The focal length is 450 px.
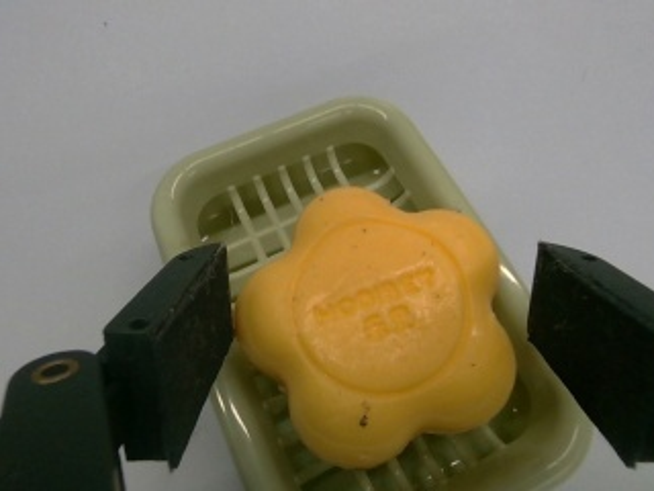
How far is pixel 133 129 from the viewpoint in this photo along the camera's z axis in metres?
0.179

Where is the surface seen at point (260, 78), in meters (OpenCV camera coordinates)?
(-0.028, -0.071, 0.189)

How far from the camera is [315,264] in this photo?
0.274 ft

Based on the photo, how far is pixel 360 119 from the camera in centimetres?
14.3

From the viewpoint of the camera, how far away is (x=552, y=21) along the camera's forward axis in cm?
20.0

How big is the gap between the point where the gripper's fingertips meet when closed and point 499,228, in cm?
7.0

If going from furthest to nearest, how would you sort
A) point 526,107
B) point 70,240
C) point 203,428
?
point 526,107 → point 70,240 → point 203,428

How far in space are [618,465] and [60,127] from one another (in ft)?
0.754

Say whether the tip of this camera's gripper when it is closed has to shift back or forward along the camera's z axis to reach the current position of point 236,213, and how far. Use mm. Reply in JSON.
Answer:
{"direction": "forward", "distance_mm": 35}

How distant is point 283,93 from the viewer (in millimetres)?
186

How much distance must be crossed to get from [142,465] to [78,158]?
4.57 inches

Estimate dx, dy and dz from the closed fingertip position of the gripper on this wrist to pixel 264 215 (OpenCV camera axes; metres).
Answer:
(-0.032, -0.017, 0.033)

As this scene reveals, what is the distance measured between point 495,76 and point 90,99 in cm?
17.1

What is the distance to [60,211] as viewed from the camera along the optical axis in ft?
0.541

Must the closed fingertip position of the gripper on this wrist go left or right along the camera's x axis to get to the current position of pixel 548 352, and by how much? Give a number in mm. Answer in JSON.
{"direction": "right", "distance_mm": 33}

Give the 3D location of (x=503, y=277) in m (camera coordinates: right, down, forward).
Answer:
(0.047, 0.008, 0.117)

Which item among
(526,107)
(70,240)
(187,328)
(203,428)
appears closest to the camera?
(187,328)

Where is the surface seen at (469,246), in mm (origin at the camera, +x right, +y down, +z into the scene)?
(27, 0, 83)

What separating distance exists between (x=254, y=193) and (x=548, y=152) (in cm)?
11.5

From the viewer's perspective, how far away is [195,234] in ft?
0.443

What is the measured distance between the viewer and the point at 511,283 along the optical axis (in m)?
0.113

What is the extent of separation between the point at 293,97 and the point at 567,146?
0.112 meters

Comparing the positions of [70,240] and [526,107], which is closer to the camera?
[70,240]

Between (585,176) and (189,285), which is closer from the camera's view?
(189,285)

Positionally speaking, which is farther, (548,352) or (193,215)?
(193,215)

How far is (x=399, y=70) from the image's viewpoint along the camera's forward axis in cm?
18.9

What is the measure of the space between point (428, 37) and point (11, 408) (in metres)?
0.200
